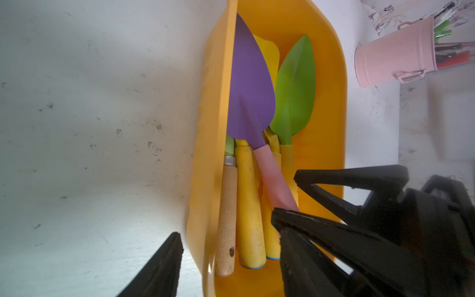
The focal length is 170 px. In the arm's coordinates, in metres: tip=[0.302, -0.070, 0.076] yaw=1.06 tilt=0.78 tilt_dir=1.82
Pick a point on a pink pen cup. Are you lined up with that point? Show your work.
Pink pen cup: at (399, 56)
Spot straight below the gripper: (190, 208)
Gap right in the image: about 0.387 m
Gap up in the image: about 0.219 m
Image right, in the arm's axes = (cos(yaw), sin(yaw)) = (cos(1.06), sin(1.06)) = (0.489, 0.872)
Image up, in the arm's axes = (-sin(yaw), cos(yaw)) = (-0.872, 0.489)
Move = gap right * image right + gap up * image up = 0.387 * (0.489, 0.872) + 0.219 * (-0.872, 0.489) = (-0.002, 0.445) m
New position = tip + move = (0.302, -0.070) + (-0.002, 0.445) = (0.300, 0.375) m
Distance to move = sqrt((-0.002)^2 + 0.445^2) = 0.445 m
Lined up (within 0.02 m)? 0.445 >= 0.02, so no
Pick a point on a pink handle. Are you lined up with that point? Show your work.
Pink handle: at (281, 198)
Spot straight below the gripper: (190, 208)
Gap right in the image: about 0.069 m
Gap up in the image: about 0.006 m
Image right, in the arm's axes = (cos(yaw), sin(yaw)) = (cos(1.06), sin(1.06)) = (0.489, 0.872)
Image up, in the arm's axes = (-sin(yaw), cos(yaw)) = (-0.872, 0.489)
Move = gap right * image right + gap up * image up = 0.069 * (0.489, 0.872) + 0.006 * (-0.872, 0.489) = (0.029, 0.063) m
New position = tip + move = (0.302, -0.070) + (0.029, 0.063) = (0.331, -0.007) m
Distance to move = sqrt(0.029^2 + 0.063^2) = 0.069 m
Lined up (within 0.02 m)? 0.069 >= 0.02, so no
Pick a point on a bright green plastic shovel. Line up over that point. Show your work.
Bright green plastic shovel: at (296, 75)
Spot straight below the gripper: (190, 208)
Gap right in the image: about 0.109 m
Gap up in the image: about 0.128 m
Image right, in the arm's axes = (cos(yaw), sin(yaw)) = (cos(1.06), sin(1.06)) = (0.489, 0.872)
Image up, in the arm's axes = (-sin(yaw), cos(yaw)) = (-0.872, 0.489)
Move = gap right * image right + gap up * image up = 0.109 * (0.489, 0.872) + 0.128 * (-0.872, 0.489) = (-0.058, 0.158) m
New position = tip + move = (0.302, -0.070) + (-0.058, 0.158) = (0.244, 0.088) m
Distance to move = sqrt((-0.058)^2 + 0.158^2) = 0.168 m
Lined up before the move (within 0.02 m)? 0.168 >= 0.02, so no
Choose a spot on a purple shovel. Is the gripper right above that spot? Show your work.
Purple shovel: at (251, 111)
Spot straight below the gripper: (190, 208)
Gap right in the image: about 0.051 m
Gap up in the image: about 0.083 m
Image right, in the arm's axes = (cos(yaw), sin(yaw)) = (cos(1.06), sin(1.06)) = (0.489, 0.872)
Image up, in the arm's axes = (-sin(yaw), cos(yaw)) = (-0.872, 0.489)
Move = gap right * image right + gap up * image up = 0.051 * (0.489, 0.872) + 0.083 * (-0.872, 0.489) = (-0.047, 0.085) m
New position = tip + move = (0.302, -0.070) + (-0.047, 0.085) = (0.255, 0.015) m
Distance to move = sqrt((-0.047)^2 + 0.085^2) = 0.097 m
Lined up (within 0.02 m)? 0.097 >= 0.02, so no
